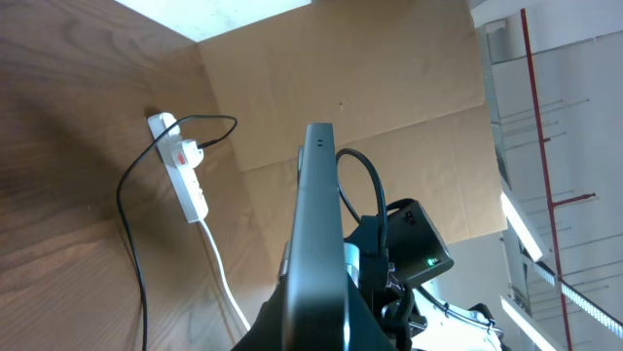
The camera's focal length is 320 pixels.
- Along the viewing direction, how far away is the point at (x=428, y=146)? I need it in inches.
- That's 38.7 in.
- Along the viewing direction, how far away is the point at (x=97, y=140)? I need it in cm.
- Its depth is about 41.8 cm.
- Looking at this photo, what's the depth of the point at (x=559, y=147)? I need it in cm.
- Somewhere near 318.6 cm.
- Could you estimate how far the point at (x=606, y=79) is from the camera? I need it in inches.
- Around 118.0 in.
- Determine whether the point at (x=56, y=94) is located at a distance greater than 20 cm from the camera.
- Yes.
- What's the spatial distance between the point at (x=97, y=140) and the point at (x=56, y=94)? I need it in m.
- I get 0.071 m.
